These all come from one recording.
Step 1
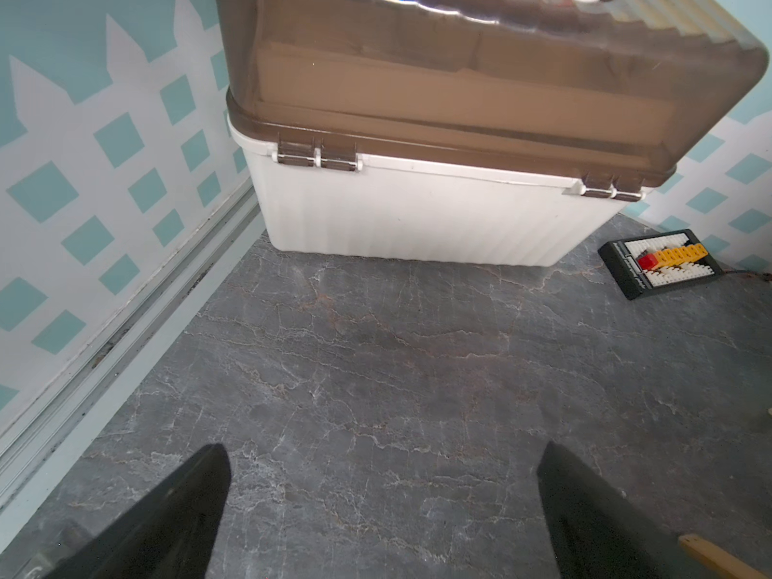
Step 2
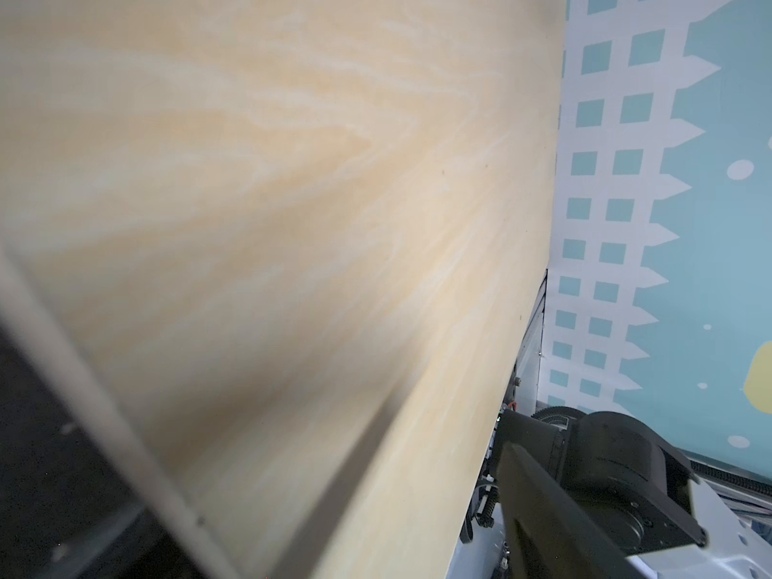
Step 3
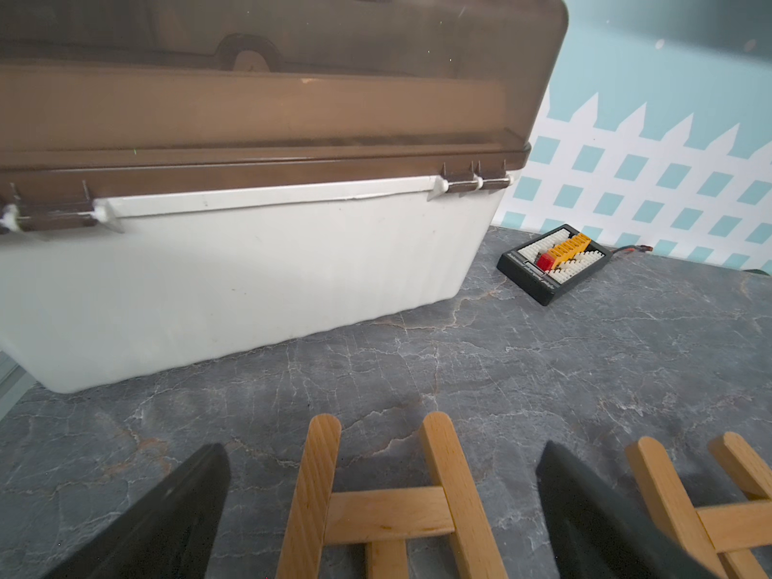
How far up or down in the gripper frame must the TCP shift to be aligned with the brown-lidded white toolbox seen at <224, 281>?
Shift 0.2 inches up to line up.
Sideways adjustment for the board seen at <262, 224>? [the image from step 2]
Something like 0.8 inches left.
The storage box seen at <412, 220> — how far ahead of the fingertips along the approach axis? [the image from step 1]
Approx. 7.9 inches.
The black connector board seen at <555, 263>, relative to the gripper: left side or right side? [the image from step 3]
I'd say right.
